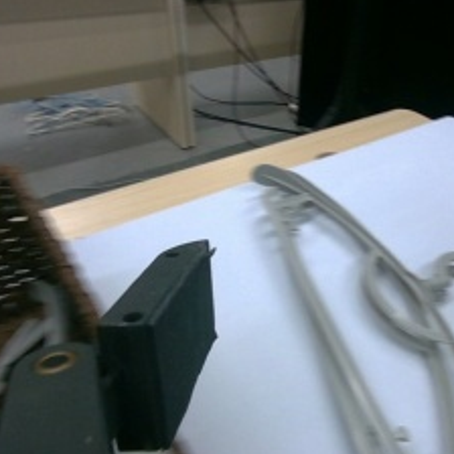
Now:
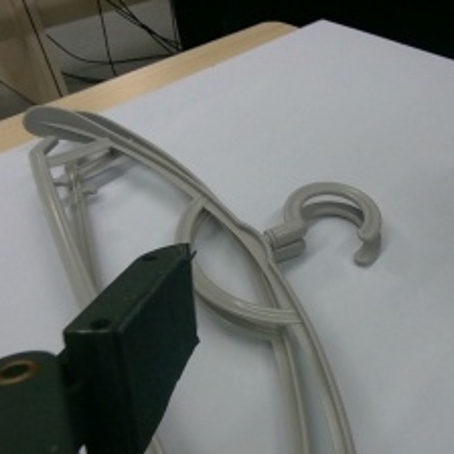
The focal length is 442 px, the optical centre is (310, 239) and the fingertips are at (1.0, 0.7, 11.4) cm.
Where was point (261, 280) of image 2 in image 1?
[417, 308]
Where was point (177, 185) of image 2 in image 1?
[355, 234]
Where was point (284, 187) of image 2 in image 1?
[430, 249]
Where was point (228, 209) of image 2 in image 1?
[398, 260]
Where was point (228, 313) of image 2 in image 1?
[397, 328]
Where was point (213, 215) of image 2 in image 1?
[385, 262]
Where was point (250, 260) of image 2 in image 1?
[409, 294]
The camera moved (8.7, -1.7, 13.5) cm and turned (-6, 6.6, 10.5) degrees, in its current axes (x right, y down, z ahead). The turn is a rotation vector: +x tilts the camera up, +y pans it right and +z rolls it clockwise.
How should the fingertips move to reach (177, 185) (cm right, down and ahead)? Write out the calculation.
Match in image 1: (355, 234)
Lens distortion: small
Corrected for the turn = (355, 234) rotated by (6, -6.6, -10.5) degrees = (298, 184)
Disparity in x = 298 - 177 = 121 px
Pixels from centre = 298 - 310 = -12 px
Depth = (focal length · move right - pixels from centre · move ahead) / disparity = (442 · 8.7 - (-12) · 13.5) / 121 = (3845.4 - (-162)) / 121 = 4007.4 / 121 = 33.1 cm
Right of the camera = (x - centre x) · depth / focal length = (177 - 310) · 33.1 / 442 = -10.0 cm
Down from the camera = (y - centre y) · depth / focal length = (185 - 239) · 33.1 / 442 = -4.0 cm
From the fingertips = (right, down, depth) - fingertips = (-10.0, -4.0, 33.1) - (1.0, 0.7, 11.4) = (-11.0, -4.7, 21.7) cm
Between the fingers? no
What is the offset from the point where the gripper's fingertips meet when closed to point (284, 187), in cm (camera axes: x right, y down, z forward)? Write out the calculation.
Match in image 1: (430, 249)
Lens distortion: small
Corrected for the turn = (430, 249) rotated by (6, -6.6, -10.5) degrees = (373, 186)
Disparity in x = 373 - 284 = 89 px
Pixels from centre = 373 - 310 = 63 px
Depth = (focal length · move right - pixels from centre · move ahead) / disparity = (442 · 8.7 - 63 · 13.5) / 89 = (3845.4 - 850.5) / 89 = 2994.9 / 89 = 33.7 cm
Right of the camera = (x - centre x) · depth / focal length = (284 - 310) · 33.7 / 442 = -2.0 cm
Down from the camera = (y - centre y) · depth / focal length = (187 - 239) · 33.7 / 442 = -4.0 cm
From the fingertips = (right, down, depth) - fingertips = (-2.0, -4.0, 33.7) - (1.0, 0.7, 11.4) = (-3.0, -4.7, 22.3) cm
Between the fingers? no
